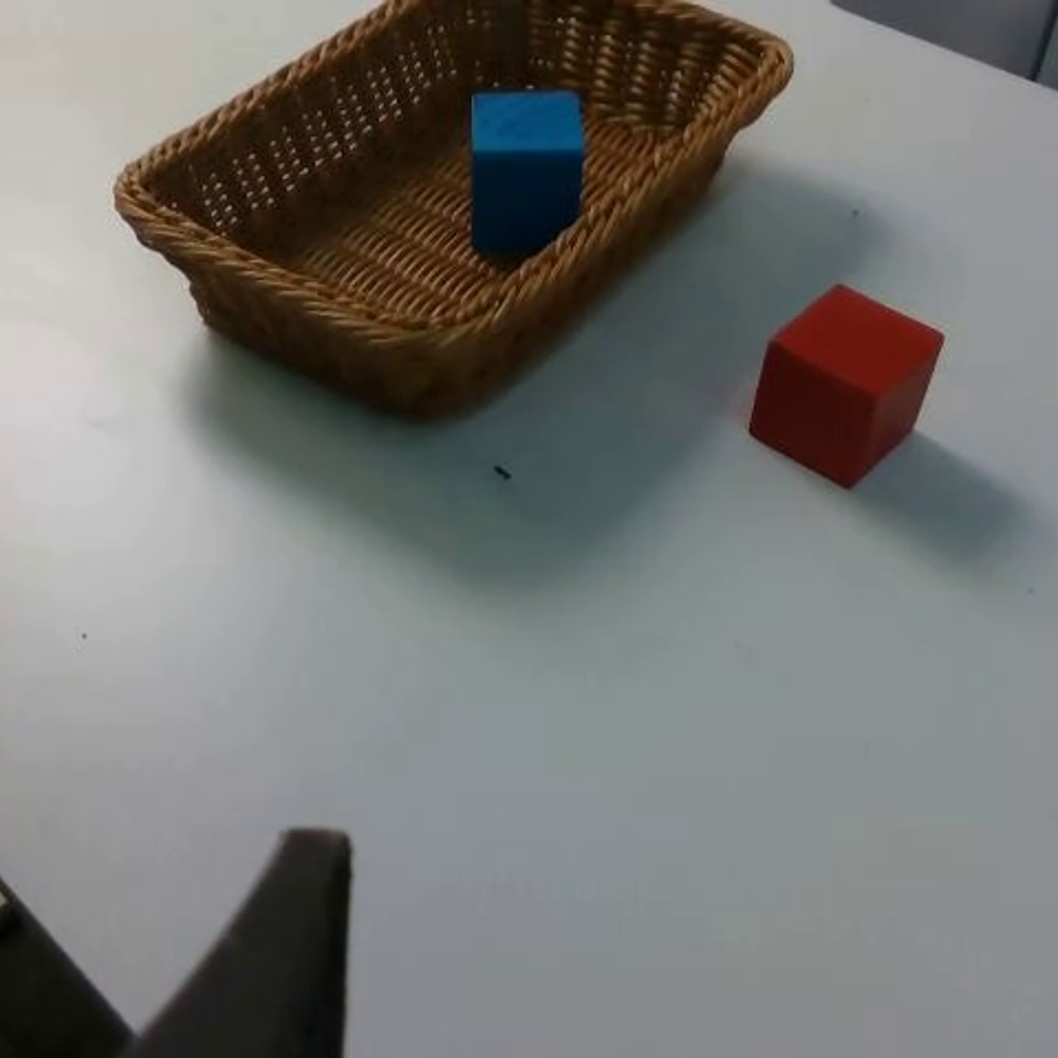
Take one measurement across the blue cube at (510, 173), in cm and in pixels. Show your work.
Physical span ~ 4.8 cm
Endpoints: (472, 173), (580, 173)
Span in pixels = 580 - 472 = 108 px
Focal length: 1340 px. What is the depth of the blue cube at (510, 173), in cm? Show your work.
Depth = focal length * physical span / span in pixels = 1340 * 4.8 / 108 = 59.6 cm
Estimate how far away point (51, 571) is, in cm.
52.3
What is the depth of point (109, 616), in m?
0.508
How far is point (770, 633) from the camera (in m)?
0.494
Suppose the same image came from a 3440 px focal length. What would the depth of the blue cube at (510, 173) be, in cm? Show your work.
Depth = focal length * physical span / span in pixels = 3440 * 4.8 / 108 = 152.9 cm
